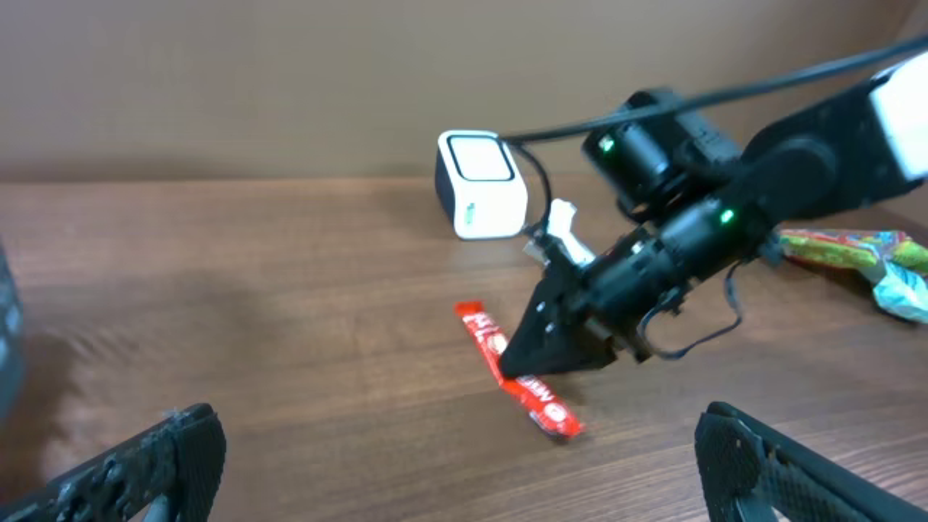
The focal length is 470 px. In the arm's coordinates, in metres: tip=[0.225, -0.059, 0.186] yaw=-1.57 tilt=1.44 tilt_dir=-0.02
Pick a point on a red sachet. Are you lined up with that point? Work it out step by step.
Red sachet: at (553, 415)
Going straight down, the gripper lands: below the image
Gap right in the image ≈ 0.094 m
Gap up in the image ≈ 0.162 m
Image right, in the arm's axes = (cos(yaw), sin(yaw)) = (cos(-1.57), sin(-1.57)) = (0.001, -1.000)
Image up, in the arm's axes = (-sin(yaw), cos(yaw)) = (1.000, 0.001)
Move = gap right · image right + gap up · image up = 0.094 · (0.001, -1.000) + 0.162 · (1.000, 0.001) = (0.162, -0.094) m
Target = tip + move = (0.225, -0.059) + (0.162, -0.094) = (0.387, -0.153) m
Length of the move = √(0.162² + (-0.094)²) = 0.187 m
Lined up (within 0.02 m)? 0.187 ≥ 0.02, so no
